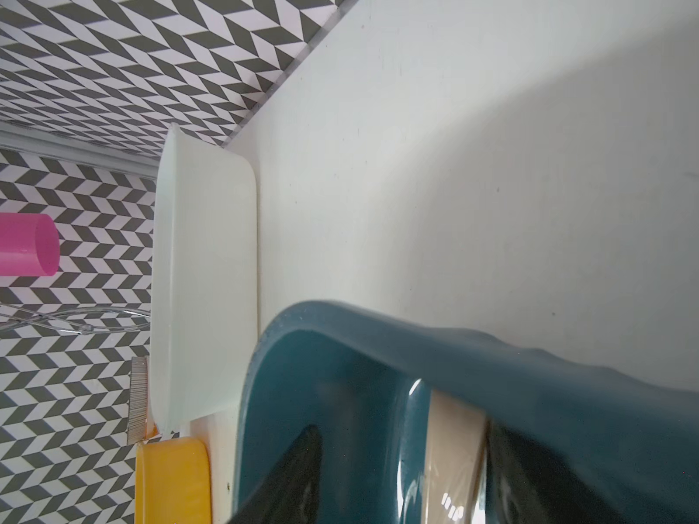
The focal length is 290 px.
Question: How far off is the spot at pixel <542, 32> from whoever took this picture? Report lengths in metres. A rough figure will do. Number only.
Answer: 0.09

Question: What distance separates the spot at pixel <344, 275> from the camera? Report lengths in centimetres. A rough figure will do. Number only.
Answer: 17

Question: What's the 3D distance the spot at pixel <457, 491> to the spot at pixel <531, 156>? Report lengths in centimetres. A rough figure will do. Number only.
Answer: 11

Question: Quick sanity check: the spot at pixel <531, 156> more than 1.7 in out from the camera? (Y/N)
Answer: Y.

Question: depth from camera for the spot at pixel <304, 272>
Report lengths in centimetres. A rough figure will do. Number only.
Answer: 21

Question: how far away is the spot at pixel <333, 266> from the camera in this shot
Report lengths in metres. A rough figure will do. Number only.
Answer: 0.18

